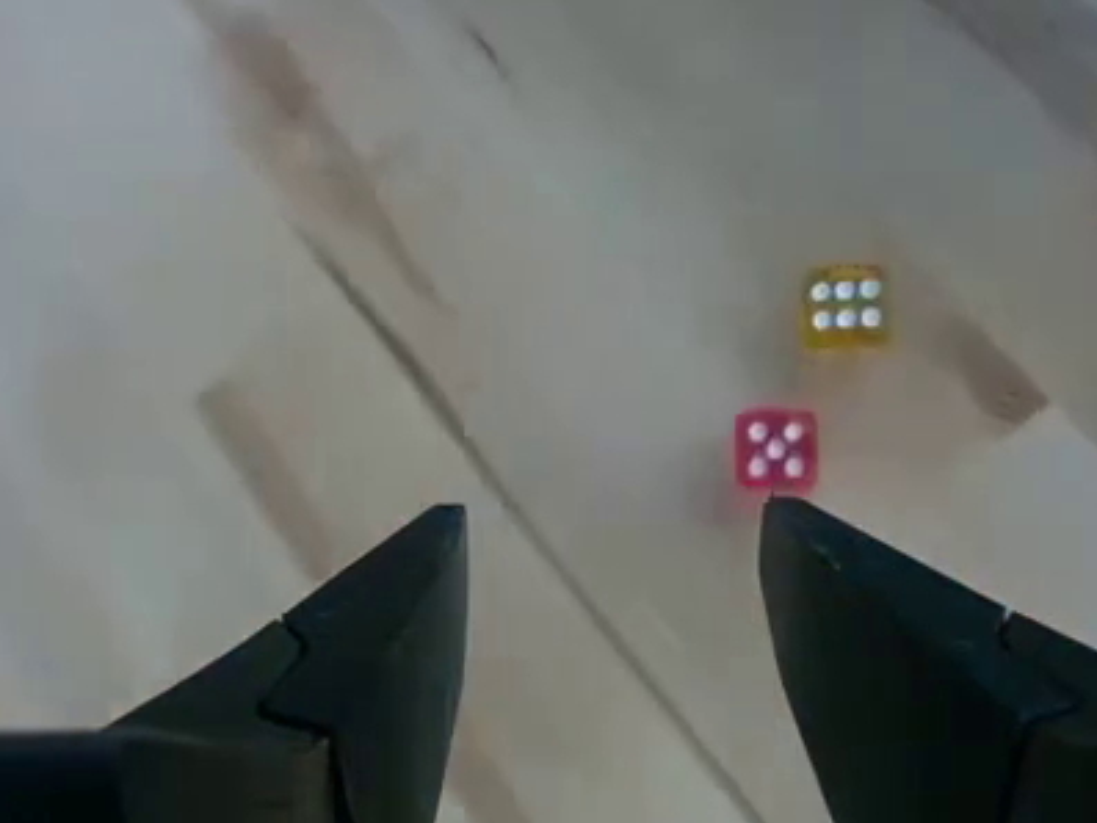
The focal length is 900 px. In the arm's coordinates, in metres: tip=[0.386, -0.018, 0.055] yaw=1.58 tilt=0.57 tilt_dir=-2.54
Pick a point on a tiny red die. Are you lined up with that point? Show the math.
Tiny red die: pixel (777, 448)
Where the gripper would land: (717, 531)
Offset right in the image ~ 0.012 m
Offset up in the image ~ 0.015 m
Image right, in the arm's axes = (cos(yaw), sin(yaw)) = (cos(1.58), sin(1.58)) = (-0.009, 1.000)
Image up, in the arm's axes = (-sin(yaw), cos(yaw)) = (-1.000, -0.009)
Move = offset right * image right + offset up * image up = 0.012 * (-0.009, 1.000) + 0.015 * (-1.000, -0.009) = (-0.015, 0.012) m
New position = tip + move = (0.386, -0.018) + (-0.015, 0.012) = (0.371, -0.006) m
Distance to move = sqrt((-0.015)**2 + 0.012**2) = 0.019 m
Lined up (within 0.02 m)? 0.019 < 0.02, so yes
